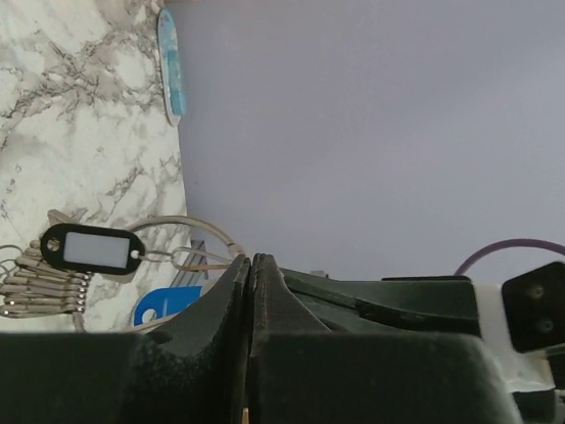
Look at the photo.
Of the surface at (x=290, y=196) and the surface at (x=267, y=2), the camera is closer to the surface at (x=267, y=2).
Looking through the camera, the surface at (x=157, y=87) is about 57 cm away.
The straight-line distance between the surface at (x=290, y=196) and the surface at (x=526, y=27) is 44 cm.
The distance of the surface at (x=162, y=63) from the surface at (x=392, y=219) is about 46 cm.
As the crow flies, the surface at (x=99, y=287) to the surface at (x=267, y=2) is 47 cm.
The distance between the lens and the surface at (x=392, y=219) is 72 cm.
